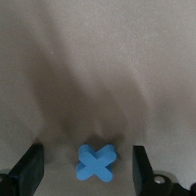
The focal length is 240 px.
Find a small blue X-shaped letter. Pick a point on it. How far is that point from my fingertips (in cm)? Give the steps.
Where the fingertips would meet: pixel (87, 165), depth ≈ 16.4 cm
Small blue X-shaped letter: pixel (96, 163), depth ≈ 15.1 cm
Forward = object depth - fingertip depth = 15.1 - 16.4 = -1.3 cm
Right of the fingertips ≈ 0.7 cm
Down from the fingertips ≈ -0.7 cm
Total distance = √(forward² + right² + down²) = √((-1.3)² + 0.7² + (-0.7)²) = 1.6 cm
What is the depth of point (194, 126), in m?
0.162
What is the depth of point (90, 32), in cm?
13.2
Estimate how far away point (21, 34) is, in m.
0.127
